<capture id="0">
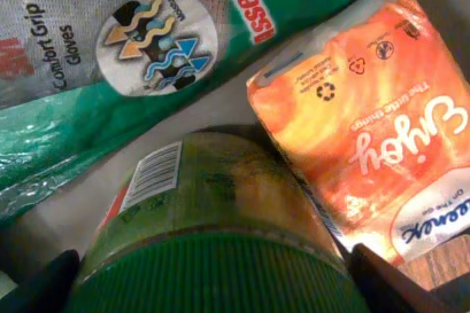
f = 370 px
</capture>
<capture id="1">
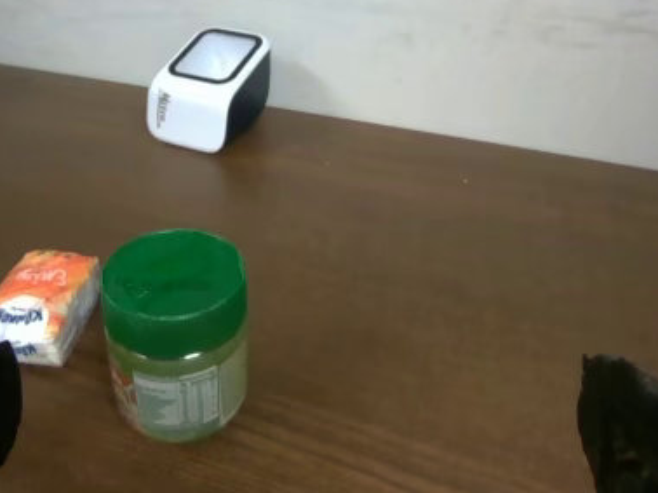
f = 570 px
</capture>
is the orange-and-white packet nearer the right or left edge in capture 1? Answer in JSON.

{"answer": "left"}

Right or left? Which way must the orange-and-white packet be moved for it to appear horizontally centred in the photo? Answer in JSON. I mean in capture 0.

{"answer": "left"}

